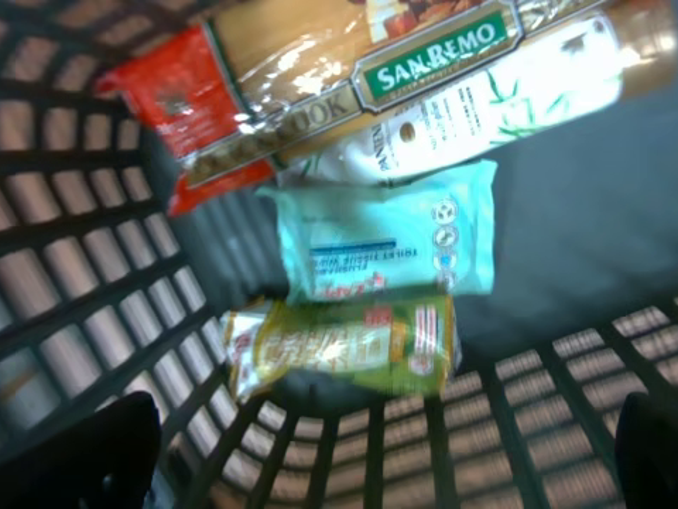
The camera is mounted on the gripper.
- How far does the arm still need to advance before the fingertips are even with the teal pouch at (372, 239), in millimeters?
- Approximately 160 millimeters
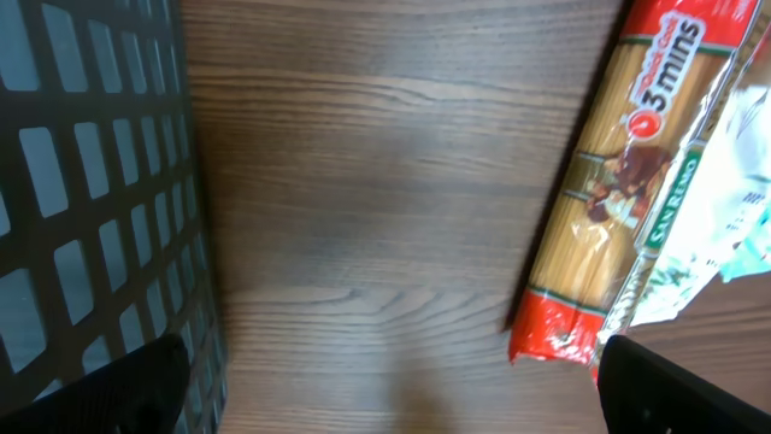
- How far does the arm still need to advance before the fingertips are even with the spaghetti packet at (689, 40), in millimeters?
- Approximately 184 millimeters
